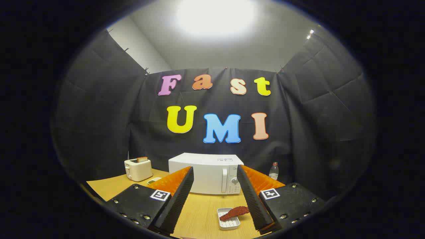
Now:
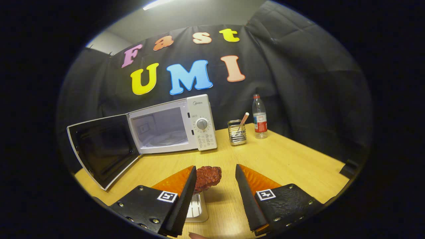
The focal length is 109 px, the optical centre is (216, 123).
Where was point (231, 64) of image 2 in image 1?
[259, 122]
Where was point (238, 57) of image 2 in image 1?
[267, 115]
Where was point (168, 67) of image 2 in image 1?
[205, 115]
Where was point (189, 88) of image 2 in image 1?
[220, 140]
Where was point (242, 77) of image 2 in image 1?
[266, 136]
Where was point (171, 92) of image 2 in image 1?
[204, 140]
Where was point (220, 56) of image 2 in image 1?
[251, 112]
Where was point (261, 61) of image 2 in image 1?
[285, 121]
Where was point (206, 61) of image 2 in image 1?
[239, 117]
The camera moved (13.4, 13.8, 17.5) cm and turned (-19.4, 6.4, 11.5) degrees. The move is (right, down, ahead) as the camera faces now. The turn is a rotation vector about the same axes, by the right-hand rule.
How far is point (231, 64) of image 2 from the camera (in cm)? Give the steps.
Match in image 1: (259, 122)
Lens distortion: too large to triangulate
Estimated depth ≈ 74.9 cm
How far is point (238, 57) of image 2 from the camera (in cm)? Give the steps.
Match in image 1: (267, 115)
Lens distortion: too large to triangulate
Estimated depth ≈ 74.3 cm
